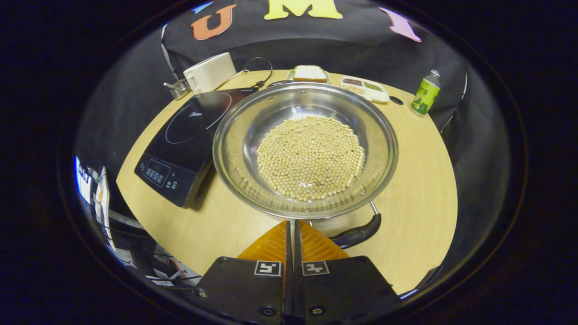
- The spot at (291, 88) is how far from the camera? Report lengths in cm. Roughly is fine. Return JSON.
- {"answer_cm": 23}
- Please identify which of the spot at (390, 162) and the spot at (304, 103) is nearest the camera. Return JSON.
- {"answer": "spot at (390, 162)"}
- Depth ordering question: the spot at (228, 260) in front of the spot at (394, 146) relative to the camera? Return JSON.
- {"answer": true}
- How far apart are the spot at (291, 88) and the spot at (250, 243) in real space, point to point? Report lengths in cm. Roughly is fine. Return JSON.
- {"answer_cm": 30}
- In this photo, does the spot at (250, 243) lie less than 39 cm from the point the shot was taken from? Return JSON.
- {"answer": true}
